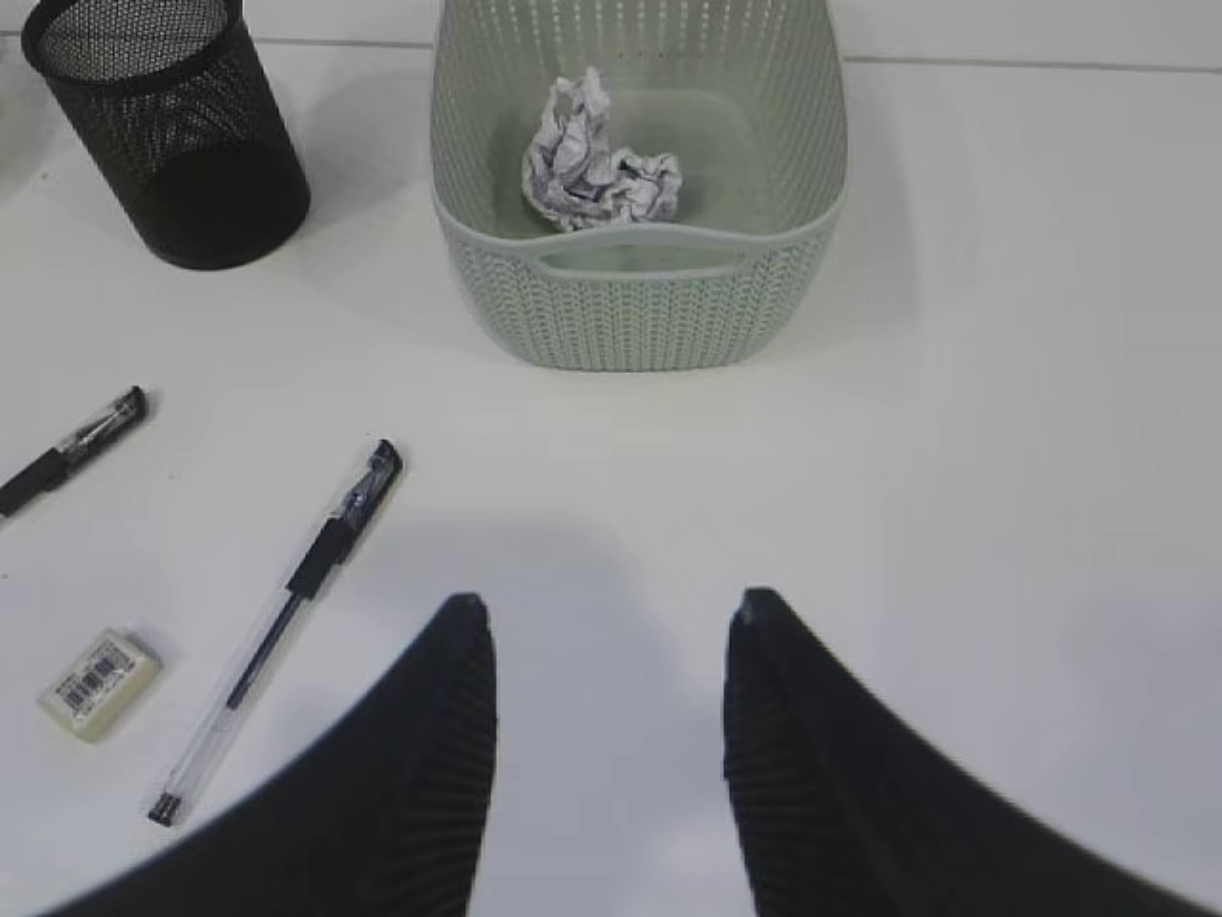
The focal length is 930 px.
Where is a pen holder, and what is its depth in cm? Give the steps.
Location: (159, 85)
Edges: (89, 152), (269, 86)
Span in pixels = √((269 - 89)² + (152 - 86)²) = 192 px
Actual span ≈ 7.5 cm
Distance = focal length × actual span / span in pixels = 930 × 7.5 / 192 = 36.3 cm
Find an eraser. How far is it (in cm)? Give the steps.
Location: (107, 677)
Edges: (77, 661), (125, 708)
Span in pixels = √((125 - 77)² + (708 - 661)²) = 67 px
Actual span ≈ 2.3 cm
Distance = focal length × actual span / span in pixels = 930 × 2.3 / 67 = 31.9 cm
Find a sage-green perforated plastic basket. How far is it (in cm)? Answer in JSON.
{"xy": [728, 85], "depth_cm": 47.4}
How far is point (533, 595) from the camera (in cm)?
34.1
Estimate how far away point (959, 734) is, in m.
0.310
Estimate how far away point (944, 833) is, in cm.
6.8
